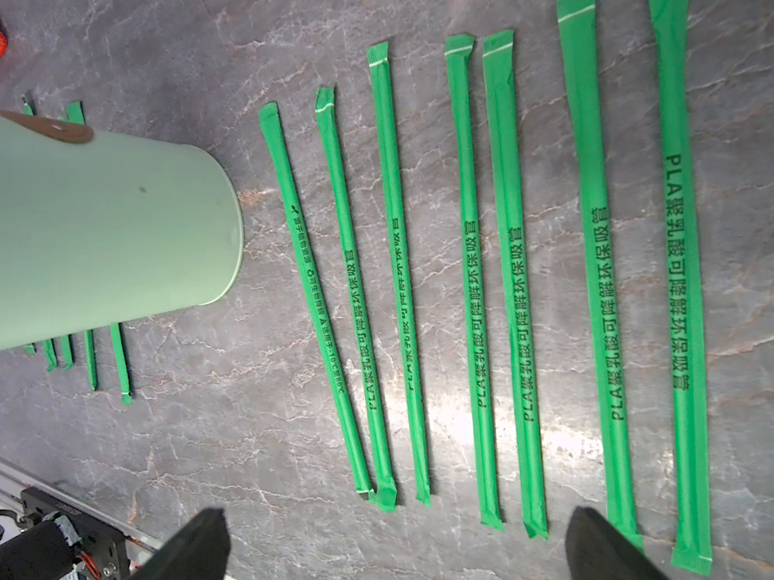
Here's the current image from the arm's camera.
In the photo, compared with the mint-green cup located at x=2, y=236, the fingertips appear lower.
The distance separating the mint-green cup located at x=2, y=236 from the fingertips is 18.5 cm.
